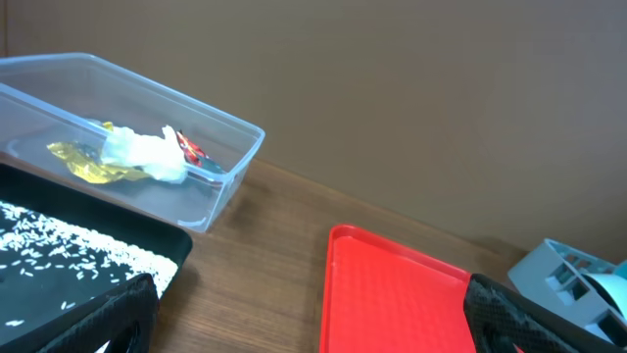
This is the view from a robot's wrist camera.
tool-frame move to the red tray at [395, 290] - right: 12 cm; down: 28 cm; forward: 27 cm
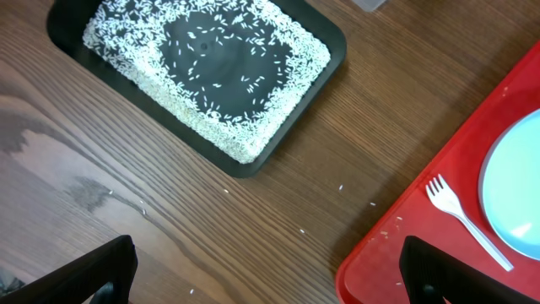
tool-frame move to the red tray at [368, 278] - right: 12 cm; down: 22 cm; forward: 17 cm
